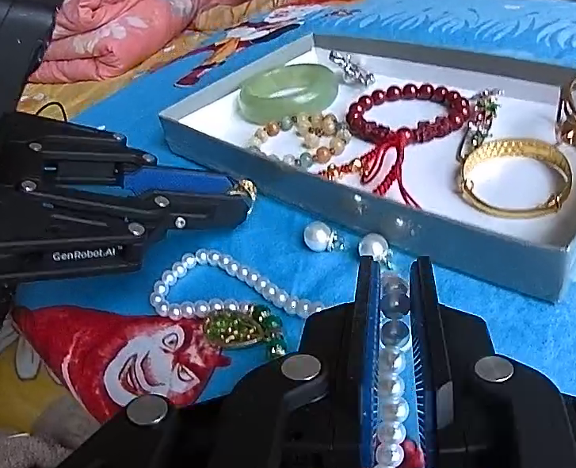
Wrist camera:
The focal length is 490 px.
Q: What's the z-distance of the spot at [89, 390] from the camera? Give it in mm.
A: 210 mm
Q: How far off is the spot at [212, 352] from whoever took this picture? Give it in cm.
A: 21.0 cm
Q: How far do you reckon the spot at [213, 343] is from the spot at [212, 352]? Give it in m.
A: 0.004 m
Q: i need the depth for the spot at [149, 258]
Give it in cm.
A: 27.2 cm
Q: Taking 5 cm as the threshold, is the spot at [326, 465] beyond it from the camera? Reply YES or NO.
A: YES
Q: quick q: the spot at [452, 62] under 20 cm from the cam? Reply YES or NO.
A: NO
